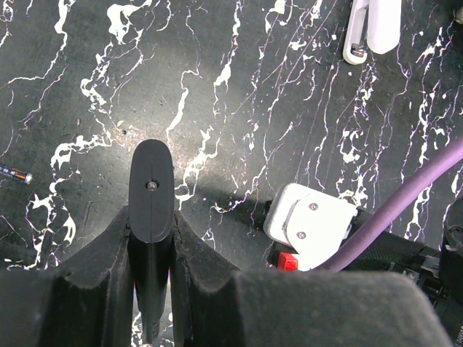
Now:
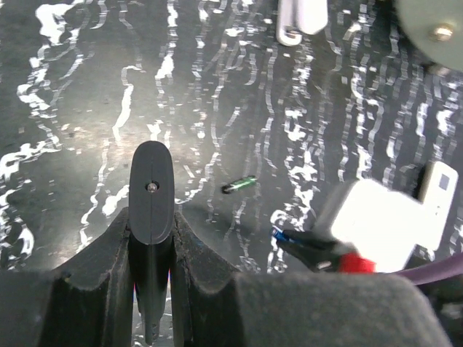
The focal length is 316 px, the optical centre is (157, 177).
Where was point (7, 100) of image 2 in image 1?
[68, 92]
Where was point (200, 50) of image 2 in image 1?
[260, 61]
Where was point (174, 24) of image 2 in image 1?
[236, 33]
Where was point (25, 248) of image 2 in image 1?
[67, 236]
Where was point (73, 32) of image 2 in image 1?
[139, 32]
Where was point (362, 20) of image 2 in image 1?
[438, 43]
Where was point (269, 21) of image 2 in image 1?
[335, 37]
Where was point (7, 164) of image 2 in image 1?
[61, 153]
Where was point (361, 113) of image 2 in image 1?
[425, 141]
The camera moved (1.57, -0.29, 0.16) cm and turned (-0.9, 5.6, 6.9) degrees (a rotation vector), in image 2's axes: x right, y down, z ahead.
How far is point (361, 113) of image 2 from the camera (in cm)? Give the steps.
Match in image 1: (425, 141)
Lens distortion: too large to triangulate
Depth ~ 44.7 cm
